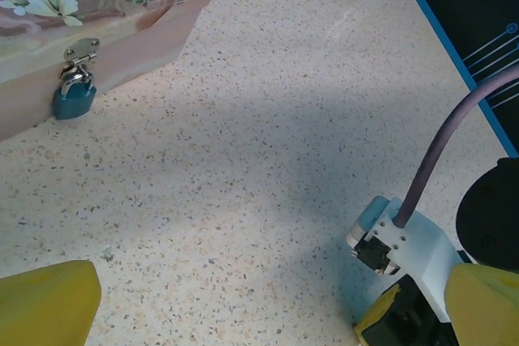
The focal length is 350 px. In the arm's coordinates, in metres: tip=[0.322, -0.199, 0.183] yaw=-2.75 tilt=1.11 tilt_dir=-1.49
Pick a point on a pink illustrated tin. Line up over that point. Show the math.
Pink illustrated tin: at (31, 15)
Where the gripper would land: (130, 326)
Offset right in the picture ≈ -0.098 m
Offset up in the picture ≈ 0.136 m
Picture right, in the arm's axes = (cos(yaw), sin(yaw)) = (cos(-2.75), sin(-2.75)) = (-0.924, -0.382)
Picture up, in the arm's axes = (-sin(yaw), cos(yaw)) = (0.382, -0.924)
Move = offset right * picture right + offset up * picture up = -0.098 * (-0.924, -0.382) + 0.136 * (0.382, -0.924) = (0.143, -0.088) m
Target = tip + move = (0.322, -0.199) + (0.143, -0.088) = (0.465, -0.287) m
Distance to move = sqrt(0.143^2 + (-0.088)^2) = 0.168 m
Lined up before moving (within 0.02 m)? 0.168 >= 0.02, so no
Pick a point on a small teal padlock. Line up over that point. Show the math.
Small teal padlock: at (73, 100)
Where the gripper would land: (130, 326)
Offset right in the picture ≈ -0.070 m
Offset up in the picture ≈ 0.126 m
Picture right, in the arm's axes = (cos(yaw), sin(yaw)) = (cos(-2.75), sin(-2.75)) = (-0.924, -0.382)
Picture up, in the arm's axes = (-sin(yaw), cos(yaw)) = (0.382, -0.924)
Move = offset right * picture right + offset up * picture up = -0.070 * (-0.924, -0.382) + 0.126 * (0.382, -0.924) = (0.113, -0.090) m
Target = tip + move = (0.322, -0.199) + (0.113, -0.090) = (0.435, -0.289) m
Distance to move = sqrt(0.113^2 + (-0.090)^2) = 0.144 m
Lined up before moving (within 0.02 m)? 0.144 >= 0.02, so no
